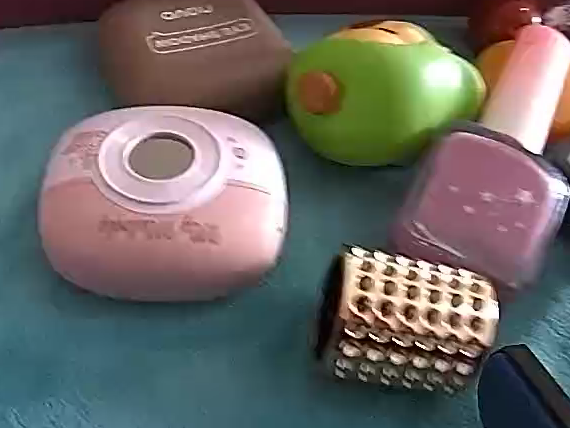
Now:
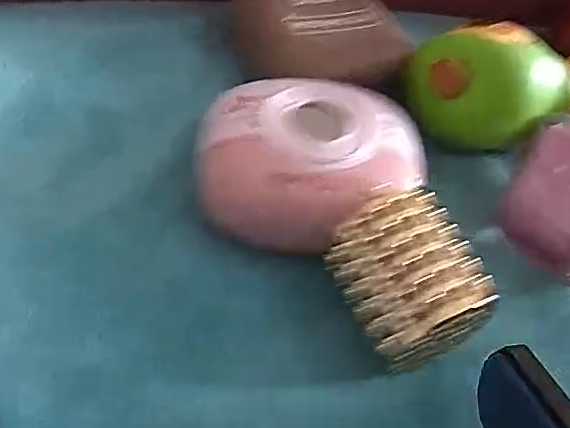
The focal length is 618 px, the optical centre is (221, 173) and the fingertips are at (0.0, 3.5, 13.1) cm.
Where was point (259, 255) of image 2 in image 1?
[105, 304]
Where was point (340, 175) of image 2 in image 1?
[176, 218]
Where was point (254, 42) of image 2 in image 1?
[116, 66]
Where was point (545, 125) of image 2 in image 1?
[444, 134]
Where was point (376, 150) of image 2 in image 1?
[223, 185]
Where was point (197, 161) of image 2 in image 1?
[40, 205]
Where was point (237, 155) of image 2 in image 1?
[68, 201]
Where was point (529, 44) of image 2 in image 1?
[421, 43]
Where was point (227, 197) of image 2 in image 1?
[64, 246]
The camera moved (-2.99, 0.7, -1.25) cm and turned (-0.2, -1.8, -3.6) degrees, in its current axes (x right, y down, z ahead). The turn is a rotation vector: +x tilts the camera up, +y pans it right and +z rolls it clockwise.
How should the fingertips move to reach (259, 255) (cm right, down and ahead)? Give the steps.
Same point in image 1: (105, 304)
Lens distortion: small
Corrected for the turn = (105, 304) rotated by (0.2, 1.8, 3.6) degrees = (117, 294)
Disparity in x = 117 - 259 = -142 px
Pixels from centre = 117 - 221 = -104 px
Depth = (focal length * move right - pixels from centre * move ahead) / disparity = (618 * (-2.99) - (-104) * (-1.25)) / (-142) = (-1847.82 - 130) / (-142) = -1977.82 / (-142) = 13.9 cm
Right of the camera = (x - centre x) * depth / focal length = (259 - 221) * 13.9 / 618 = 0.9 cm
Down from the camera = (y - centre y) * depth / focal length = (255 - 173) * 13.9 / 618 = 1.8 cm
From the fingertips = (right, down, depth) - fingertips = (0.9, 1.8, 13.9) - (0.0, 3.5, 13.1) = (0.9, -1.7, 0.8) cm
Between the fingers? maybe
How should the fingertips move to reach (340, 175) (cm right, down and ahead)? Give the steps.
Same point in image 1: (176, 218)
Lens distortion: small
Corrected for the turn = (176, 218) rotated by (0.2, 1.8, 3.6) degrees = (193, 213)
Disparity in x = 193 - 340 = -147 px
Pixels from centre = 193 - 221 = -28 px
Depth = (focal length * move right - pixels from centre * move ahead) / disparity = (618 * (-2.99) - (-28) * (-1.25)) / (-147) = (-1847.82 - 35) / (-147) = -1882.82 / (-147) = 12.8 cm
Right of the camera = (x - centre x) * depth / focal length = (340 - 221) * 12.8 / 618 = 2.5 cm
Down from the camera = (y - centre y) * depth / focal length = (175 - 173) * 12.8 / 618 = 0.0 cm
From the fingertips = (right, down, depth) - fingertips = (2.5, 0.0, 12.8) - (0.0, 3.5, 13.1) = (2.5, -3.5, -0.3) cm
Between the fingers? no
